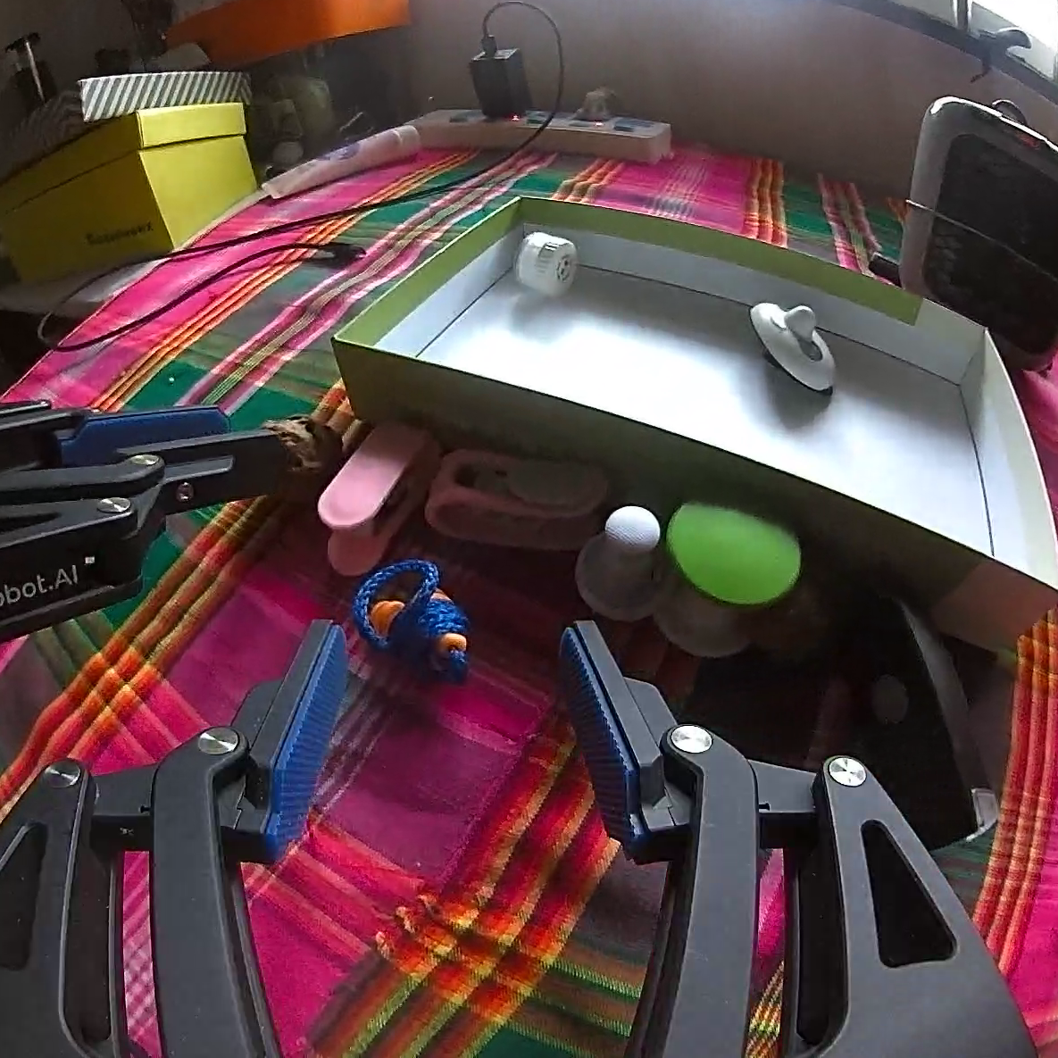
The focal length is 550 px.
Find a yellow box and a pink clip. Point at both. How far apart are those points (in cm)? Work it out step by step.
Yellow box: pixel (131, 189), depth ≈ 34.5 cm
Pink clip: pixel (379, 487), depth ≈ 14.8 cm
Gap in the image plane ≈ 34.6 cm
Depth gap = 34.5 − 14.8 = 19.7 cm
Total distance = √(gap in the image plane² + depth gap²) = √(34.6² + 19.7²) = 39.8 cm
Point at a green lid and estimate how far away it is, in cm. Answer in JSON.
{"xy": [742, 560], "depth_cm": 10.9}
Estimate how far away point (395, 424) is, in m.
0.170
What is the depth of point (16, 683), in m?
0.144
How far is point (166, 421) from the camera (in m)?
0.157
